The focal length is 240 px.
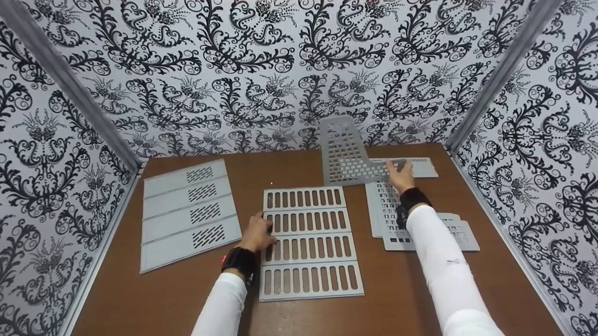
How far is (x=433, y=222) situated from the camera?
0.50 meters

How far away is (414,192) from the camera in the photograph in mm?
596

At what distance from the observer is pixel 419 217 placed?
0.53 m

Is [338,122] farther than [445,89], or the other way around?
[445,89]

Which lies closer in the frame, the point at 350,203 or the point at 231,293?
the point at 231,293

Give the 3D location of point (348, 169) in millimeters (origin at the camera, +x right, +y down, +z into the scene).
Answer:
(158, 10, 748)

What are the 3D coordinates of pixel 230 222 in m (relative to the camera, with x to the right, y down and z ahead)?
(-0.199, 0.166, 0.722)

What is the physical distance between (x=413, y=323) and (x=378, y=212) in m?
0.29

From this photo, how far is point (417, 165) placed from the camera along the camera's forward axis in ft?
2.76

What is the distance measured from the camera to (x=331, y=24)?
1.850 feet

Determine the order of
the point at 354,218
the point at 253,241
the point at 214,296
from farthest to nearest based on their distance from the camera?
the point at 354,218
the point at 253,241
the point at 214,296

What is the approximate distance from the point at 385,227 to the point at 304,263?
25.2cm

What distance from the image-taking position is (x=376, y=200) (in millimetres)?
756

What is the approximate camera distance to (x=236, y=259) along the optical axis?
52.0 centimetres

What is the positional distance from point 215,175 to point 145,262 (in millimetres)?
320

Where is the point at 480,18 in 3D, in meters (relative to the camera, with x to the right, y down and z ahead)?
(0.450, -0.362, 0.599)

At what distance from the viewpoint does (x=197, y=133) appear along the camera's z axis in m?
0.82

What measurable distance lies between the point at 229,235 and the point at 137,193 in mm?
363

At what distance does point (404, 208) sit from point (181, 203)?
649 millimetres

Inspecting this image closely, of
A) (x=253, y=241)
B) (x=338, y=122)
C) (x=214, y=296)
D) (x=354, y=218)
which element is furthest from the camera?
(x=354, y=218)

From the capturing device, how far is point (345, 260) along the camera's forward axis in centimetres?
64.3

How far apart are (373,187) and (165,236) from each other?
64.4 cm

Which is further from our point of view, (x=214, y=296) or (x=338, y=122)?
(x=338, y=122)
